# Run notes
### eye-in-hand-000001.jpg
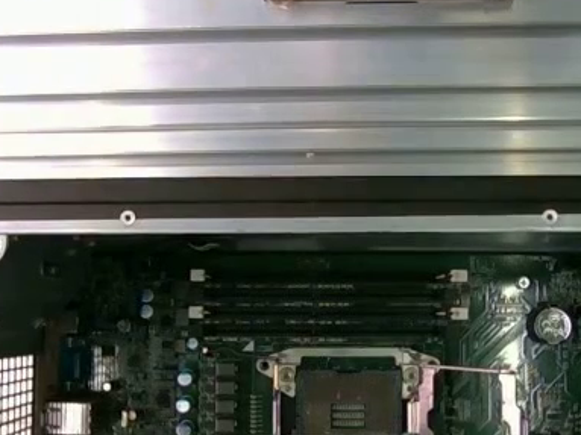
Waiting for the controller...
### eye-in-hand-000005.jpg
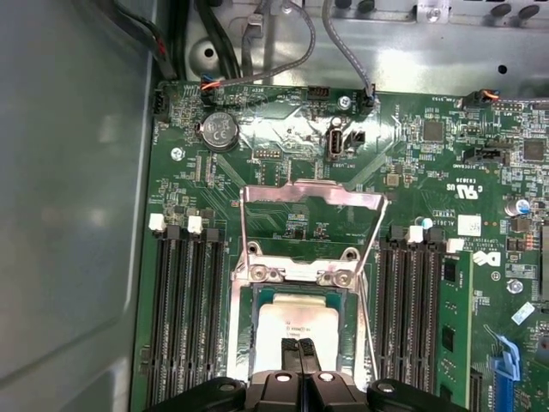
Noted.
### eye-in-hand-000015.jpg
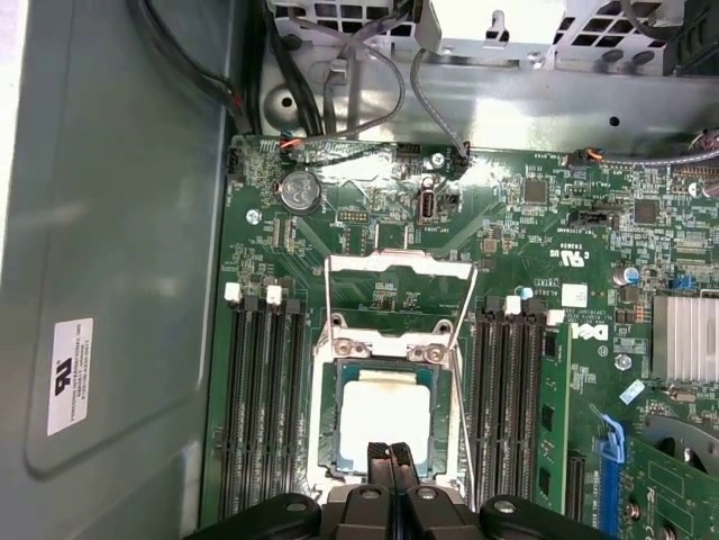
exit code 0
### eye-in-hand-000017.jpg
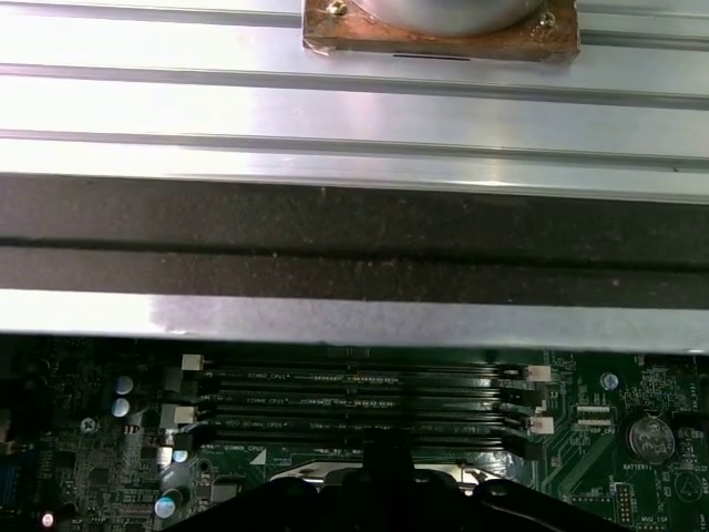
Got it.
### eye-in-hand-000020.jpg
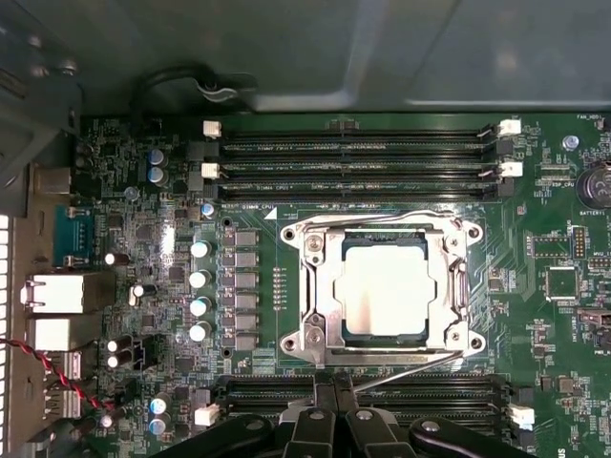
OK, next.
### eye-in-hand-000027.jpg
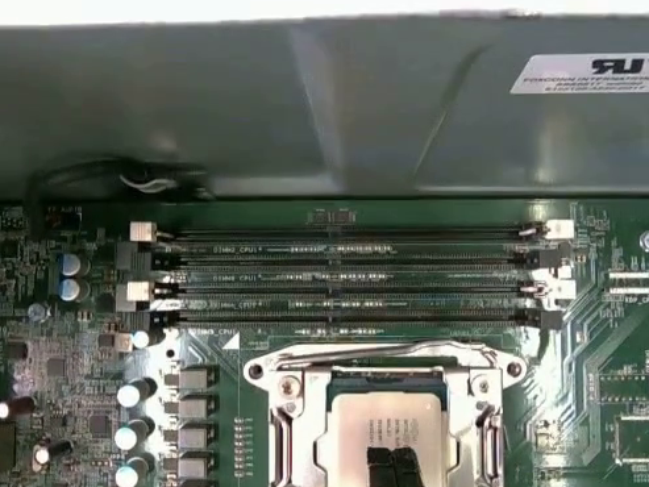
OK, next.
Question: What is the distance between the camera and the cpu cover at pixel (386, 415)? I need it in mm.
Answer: The depth is 179 millimeters.

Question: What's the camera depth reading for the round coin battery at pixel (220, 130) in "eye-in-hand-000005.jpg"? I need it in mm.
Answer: Close to 191 millimeters.

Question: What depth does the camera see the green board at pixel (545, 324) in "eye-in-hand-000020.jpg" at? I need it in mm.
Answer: It's about 190 millimeters away.

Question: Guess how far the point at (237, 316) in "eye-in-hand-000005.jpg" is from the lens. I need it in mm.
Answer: Close to 188 millimeters.

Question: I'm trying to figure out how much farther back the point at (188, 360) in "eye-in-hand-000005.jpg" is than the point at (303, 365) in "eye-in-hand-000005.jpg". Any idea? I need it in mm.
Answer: I'd say 63 millimeters.

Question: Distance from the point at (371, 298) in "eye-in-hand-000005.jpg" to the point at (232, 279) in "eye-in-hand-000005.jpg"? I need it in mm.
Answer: Straight line: 78 millimeters.

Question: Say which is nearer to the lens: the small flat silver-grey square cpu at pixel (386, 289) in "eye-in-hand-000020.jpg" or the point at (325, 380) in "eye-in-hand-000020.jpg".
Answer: The point at (325, 380) in "eye-in-hand-000020.jpg" is nearer the lens.

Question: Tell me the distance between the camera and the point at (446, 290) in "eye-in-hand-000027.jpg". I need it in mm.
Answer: 188 millimeters or so.

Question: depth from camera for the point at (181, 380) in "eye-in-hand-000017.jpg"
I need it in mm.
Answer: The camera is 186 millimeters from the point at (181, 380) in "eye-in-hand-000017.jpg".

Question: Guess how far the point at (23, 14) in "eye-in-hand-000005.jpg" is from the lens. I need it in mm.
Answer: It's roughly 102 millimeters from the lens.

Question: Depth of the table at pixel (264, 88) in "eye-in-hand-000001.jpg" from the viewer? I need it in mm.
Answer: The table at pixel (264, 88) in "eye-in-hand-000001.jpg" sits about 383 millimeters away.

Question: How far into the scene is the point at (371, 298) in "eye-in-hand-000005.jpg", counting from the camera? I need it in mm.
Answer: About 188 millimeters from the camera.

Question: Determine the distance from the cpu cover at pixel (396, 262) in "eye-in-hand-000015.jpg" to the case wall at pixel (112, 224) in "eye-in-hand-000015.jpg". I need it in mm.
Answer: roughly 100 millimeters

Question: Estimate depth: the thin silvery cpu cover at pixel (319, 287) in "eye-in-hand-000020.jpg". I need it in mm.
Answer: I'd say 187 millimeters.

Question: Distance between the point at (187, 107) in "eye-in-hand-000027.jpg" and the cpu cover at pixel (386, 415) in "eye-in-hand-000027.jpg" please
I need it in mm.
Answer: About 121 millimeters, straight-line.

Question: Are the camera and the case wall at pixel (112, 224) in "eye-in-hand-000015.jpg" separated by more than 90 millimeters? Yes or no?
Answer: Yes.

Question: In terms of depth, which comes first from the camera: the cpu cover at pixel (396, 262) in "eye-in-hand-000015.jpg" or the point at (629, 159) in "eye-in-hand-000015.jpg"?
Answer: That would be the cpu cover at pixel (396, 262) in "eye-in-hand-000015.jpg".

